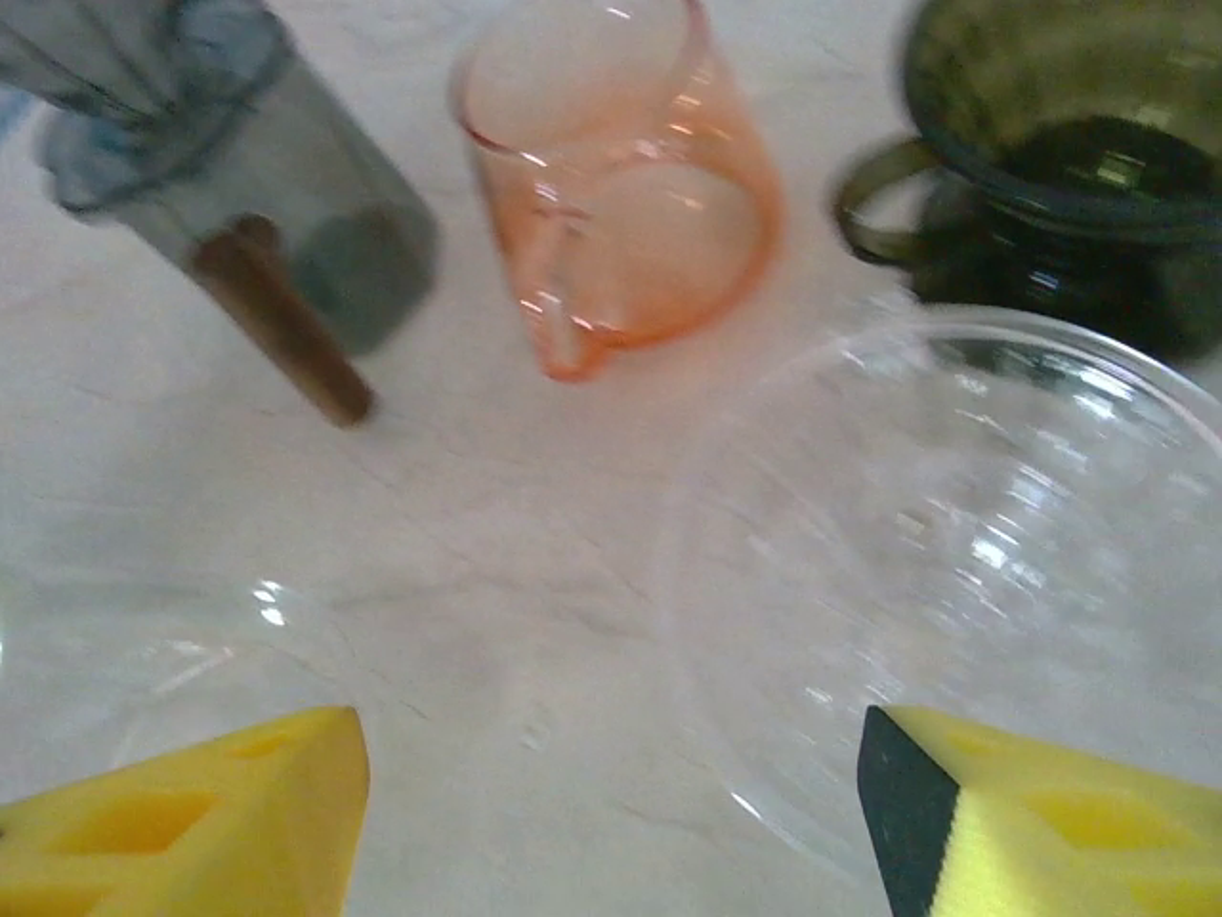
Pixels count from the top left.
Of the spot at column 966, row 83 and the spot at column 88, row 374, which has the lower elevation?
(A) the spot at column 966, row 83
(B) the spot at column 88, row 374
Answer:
(B) the spot at column 88, row 374
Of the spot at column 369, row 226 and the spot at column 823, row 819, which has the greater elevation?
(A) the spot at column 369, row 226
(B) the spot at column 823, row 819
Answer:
(A) the spot at column 369, row 226
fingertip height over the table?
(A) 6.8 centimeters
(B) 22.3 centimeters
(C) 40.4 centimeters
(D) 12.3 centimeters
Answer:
(D) 12.3 centimeters
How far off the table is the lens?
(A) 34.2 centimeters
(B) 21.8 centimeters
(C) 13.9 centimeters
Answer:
(B) 21.8 centimeters
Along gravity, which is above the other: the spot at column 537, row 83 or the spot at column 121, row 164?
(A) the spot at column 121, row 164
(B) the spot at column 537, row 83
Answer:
(A) the spot at column 121, row 164
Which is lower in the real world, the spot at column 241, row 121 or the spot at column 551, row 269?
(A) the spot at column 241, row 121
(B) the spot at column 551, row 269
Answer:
(B) the spot at column 551, row 269
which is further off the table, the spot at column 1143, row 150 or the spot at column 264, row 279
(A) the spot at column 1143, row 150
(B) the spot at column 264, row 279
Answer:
(B) the spot at column 264, row 279
